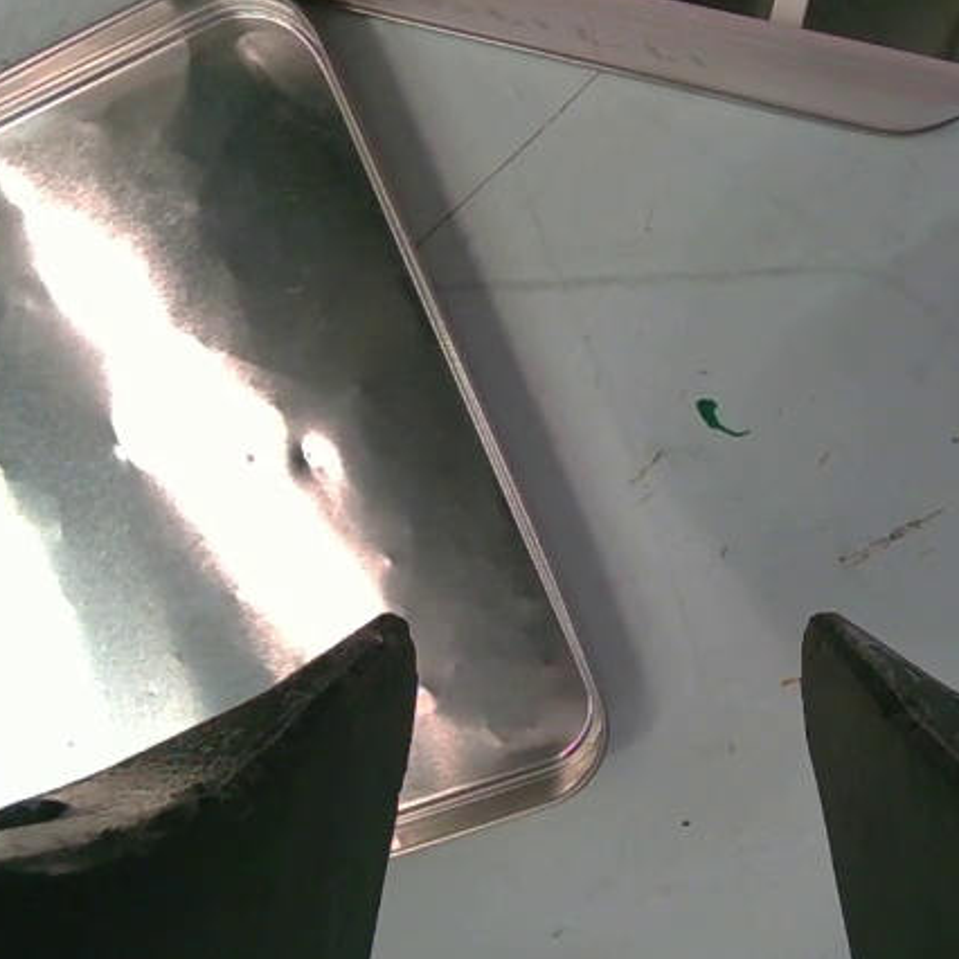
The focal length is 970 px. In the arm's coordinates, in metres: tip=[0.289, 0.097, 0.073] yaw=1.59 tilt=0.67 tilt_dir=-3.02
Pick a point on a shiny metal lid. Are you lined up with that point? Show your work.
Shiny metal lid: pixel (95, 426)
Going straight down, the gripper lands at: (631, 529)
Offset right in the image ~ -0.121 m
Offset up in the image ~ 0.023 m
Image right, in the arm's axes = (cos(yaw), sin(yaw)) = (cos(1.59), sin(1.59)) = (-0.019, 1.000)
Image up, in the arm's axes = (-sin(yaw), cos(yaw)) = (-1.000, -0.019)
Move = offset right * image right + offset up * image up = -0.121 * (-0.019, 1.000) + 0.023 * (-1.000, -0.019) = (-0.021, -0.121) m
Target = tip + move = (0.289, 0.097) + (-0.021, -0.121) = (0.268, -0.024) m
Length of the move = sqrt((-0.021)**2 + (-0.121)**2) = 0.123 m
Lined up (within 0.02 m)? 0.123 >= 0.02, so no
